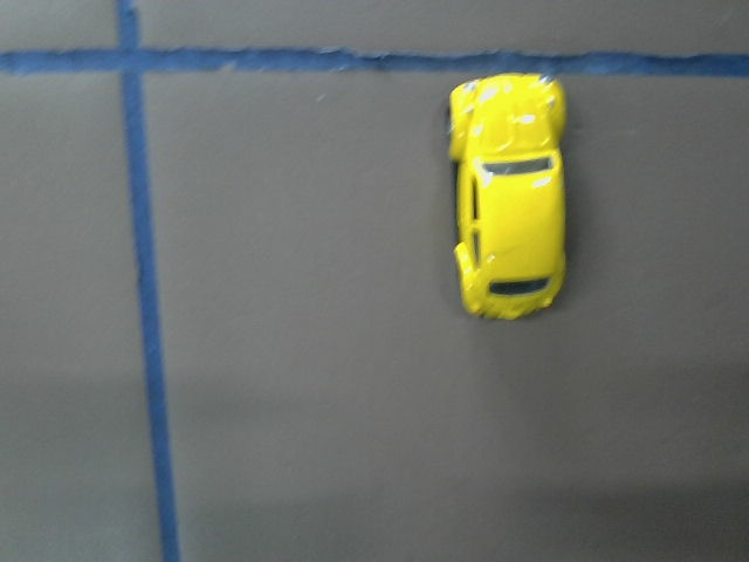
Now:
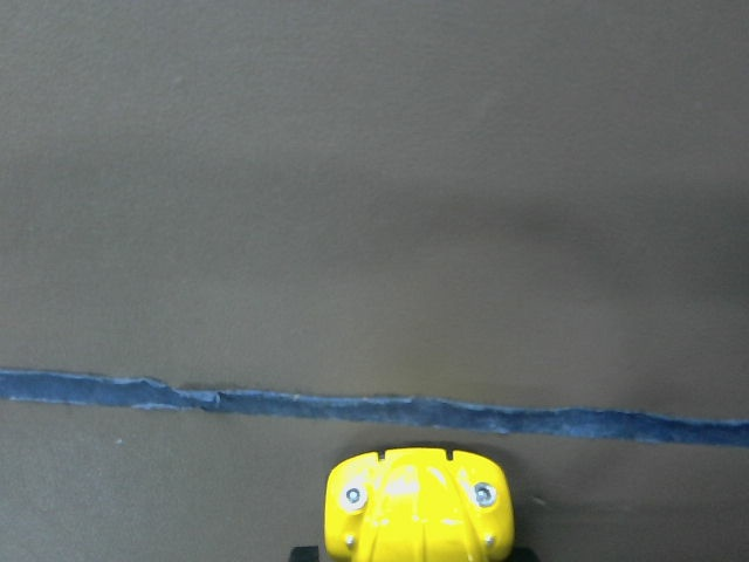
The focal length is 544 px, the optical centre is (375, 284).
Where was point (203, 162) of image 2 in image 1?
out of view
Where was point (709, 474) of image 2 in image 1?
[680, 98]
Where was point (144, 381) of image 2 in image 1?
[339, 50]
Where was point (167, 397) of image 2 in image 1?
[354, 60]
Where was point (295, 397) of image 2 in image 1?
[429, 54]
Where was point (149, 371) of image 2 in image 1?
[344, 42]
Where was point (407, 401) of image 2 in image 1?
[494, 52]
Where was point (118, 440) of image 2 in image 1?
[321, 97]
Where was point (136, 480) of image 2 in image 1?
[328, 129]
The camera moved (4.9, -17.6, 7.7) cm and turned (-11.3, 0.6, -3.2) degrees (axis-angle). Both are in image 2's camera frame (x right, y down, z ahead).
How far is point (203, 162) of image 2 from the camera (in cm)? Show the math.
Same point in image 1: out of view, so can't triangulate
Depth ≈ 11.8 cm
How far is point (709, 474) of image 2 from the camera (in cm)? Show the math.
Same point in image 1: (680, 98)
Lens distortion: small
Without the rotation = (680, 98) rotated by (11.3, -0.6, 3.2) degrees = (714, -11)
Parallax in y = -11 - 474 = -485 px
Pixels from centre = -11 - 284 = -295 px
Depth = (focal length × move down - pixels from centre × move ahead) / parallax = (544 × (-17.6) - (-295) × 7.7) / (-485) = (-9574.4 - (-2271.5)) / (-485) = -7302.9 / (-485) = 15.1 cm
